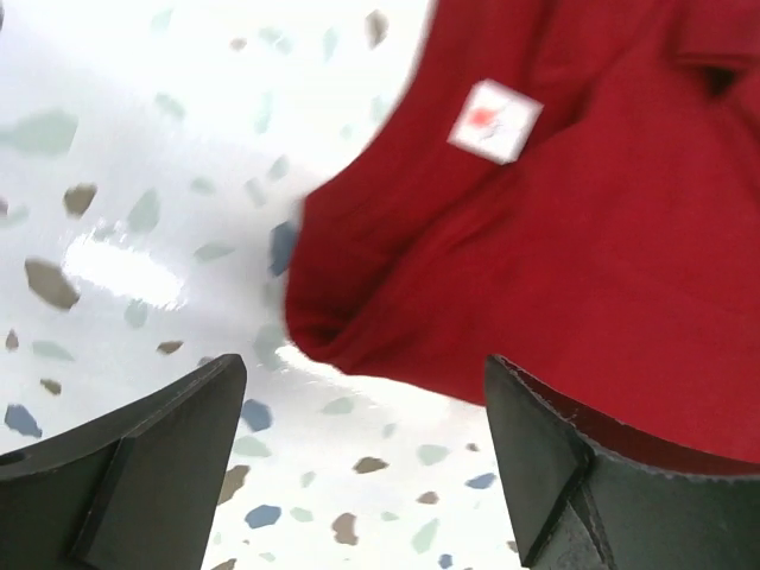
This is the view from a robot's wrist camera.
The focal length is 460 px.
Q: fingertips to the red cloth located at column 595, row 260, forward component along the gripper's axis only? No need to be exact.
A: Still 7 centimetres.
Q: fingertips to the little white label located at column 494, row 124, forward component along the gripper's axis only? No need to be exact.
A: Still 10 centimetres.
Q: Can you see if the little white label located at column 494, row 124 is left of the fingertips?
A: No
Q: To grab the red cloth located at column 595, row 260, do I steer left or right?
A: Confirmed: right.
